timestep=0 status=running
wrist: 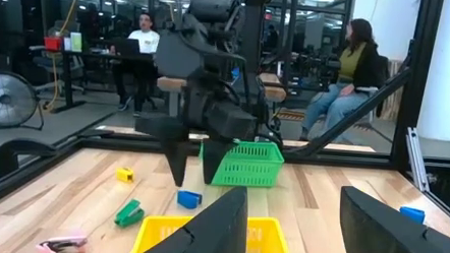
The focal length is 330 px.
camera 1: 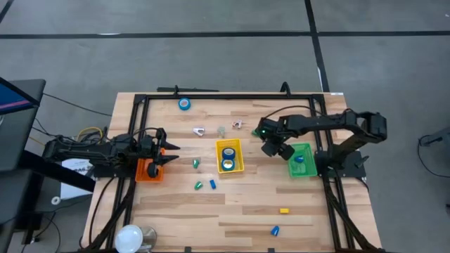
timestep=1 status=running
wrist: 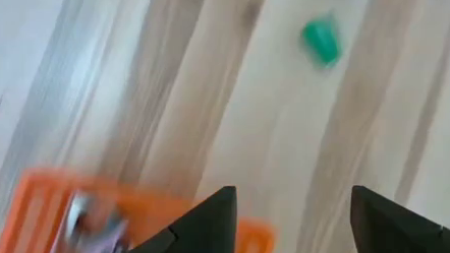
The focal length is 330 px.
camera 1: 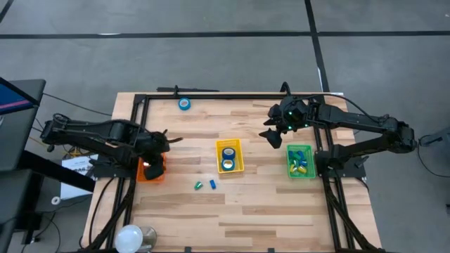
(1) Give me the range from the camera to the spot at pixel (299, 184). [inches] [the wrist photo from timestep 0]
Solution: 24.9 in
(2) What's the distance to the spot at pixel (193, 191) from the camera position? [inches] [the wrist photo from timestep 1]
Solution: 10.3 in
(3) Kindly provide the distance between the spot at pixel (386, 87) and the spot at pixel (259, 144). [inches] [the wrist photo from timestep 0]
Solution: 12.3 in
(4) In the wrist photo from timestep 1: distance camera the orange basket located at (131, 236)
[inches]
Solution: 9.9 in
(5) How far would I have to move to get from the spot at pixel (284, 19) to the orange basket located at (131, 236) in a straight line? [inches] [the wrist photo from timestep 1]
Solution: 8.2 in
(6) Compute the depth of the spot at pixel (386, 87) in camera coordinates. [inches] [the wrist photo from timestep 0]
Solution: 27.3 in
